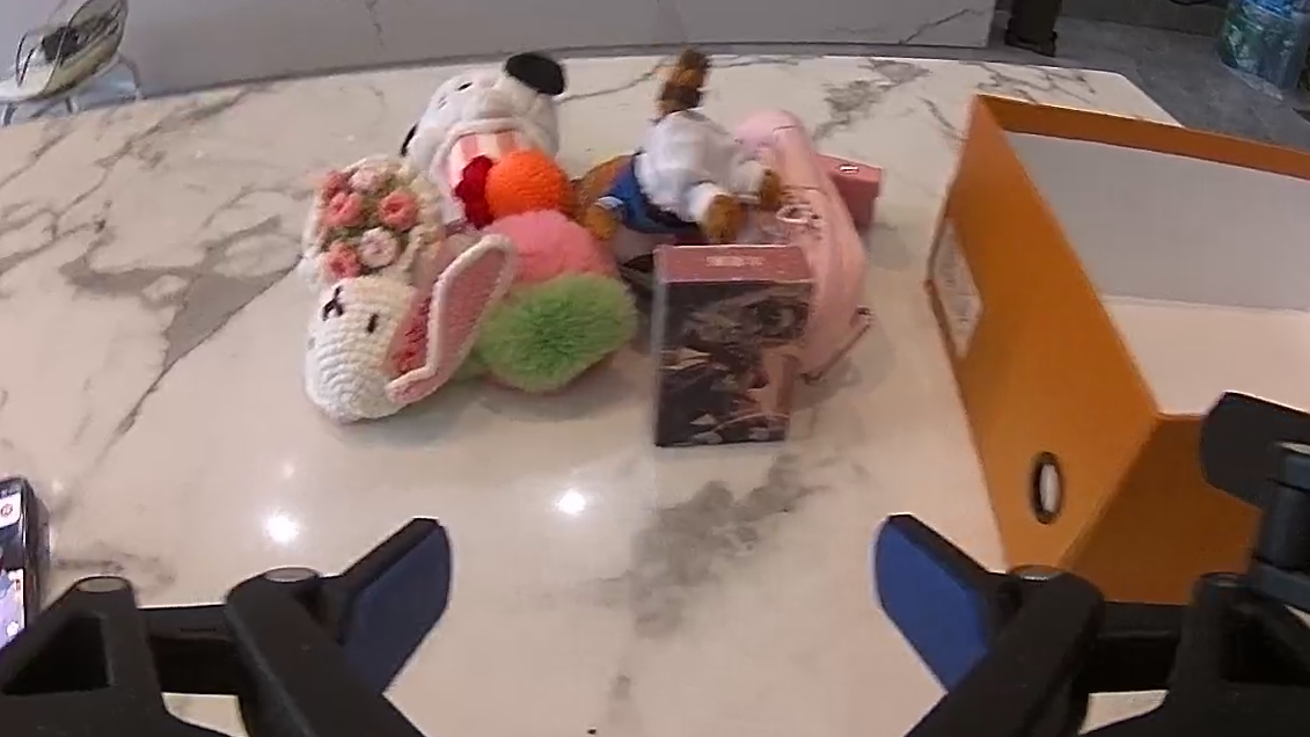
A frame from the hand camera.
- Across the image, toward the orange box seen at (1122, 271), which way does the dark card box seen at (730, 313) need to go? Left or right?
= right
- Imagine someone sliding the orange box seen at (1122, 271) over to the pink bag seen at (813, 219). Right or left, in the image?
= left
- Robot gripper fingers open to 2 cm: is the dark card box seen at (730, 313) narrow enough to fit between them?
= no
